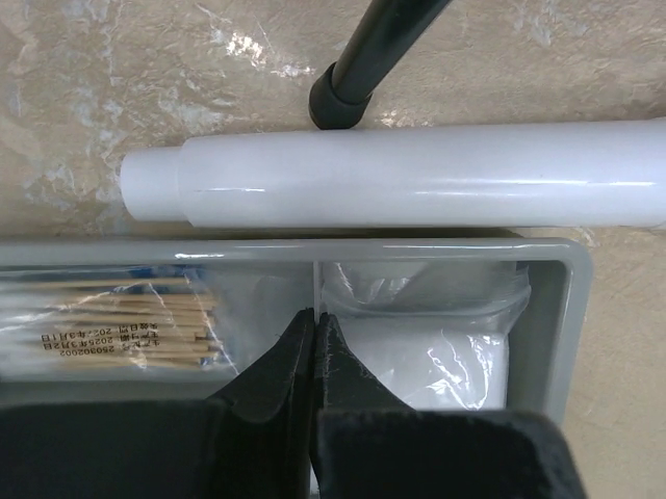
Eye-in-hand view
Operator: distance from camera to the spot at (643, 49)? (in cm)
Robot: 14.2
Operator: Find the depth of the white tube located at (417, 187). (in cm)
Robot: 12.1
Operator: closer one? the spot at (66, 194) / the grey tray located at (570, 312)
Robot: grey tray located at (570, 312)
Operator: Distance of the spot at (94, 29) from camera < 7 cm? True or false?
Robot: false
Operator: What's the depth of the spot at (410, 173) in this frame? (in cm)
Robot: 12.0
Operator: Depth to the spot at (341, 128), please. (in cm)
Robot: 13.3
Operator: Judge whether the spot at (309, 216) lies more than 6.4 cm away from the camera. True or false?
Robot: true
